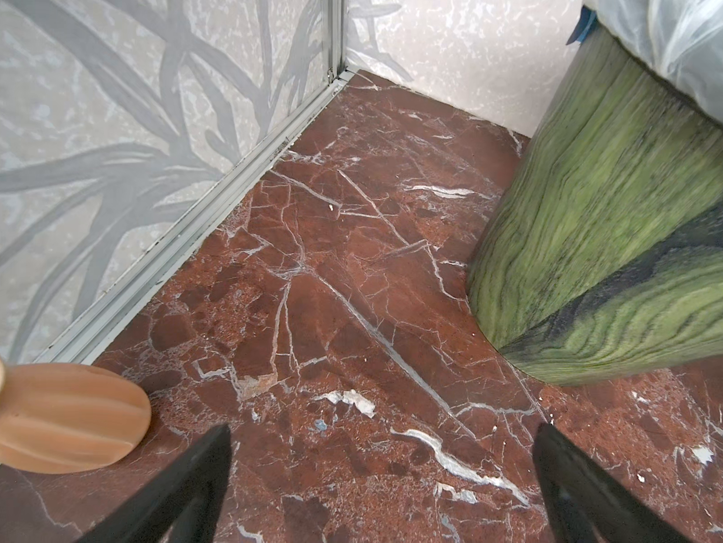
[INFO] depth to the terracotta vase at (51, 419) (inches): 6.9
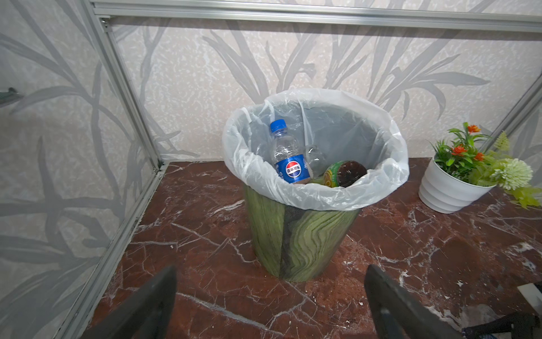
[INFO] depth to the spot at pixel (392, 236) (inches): 17.9
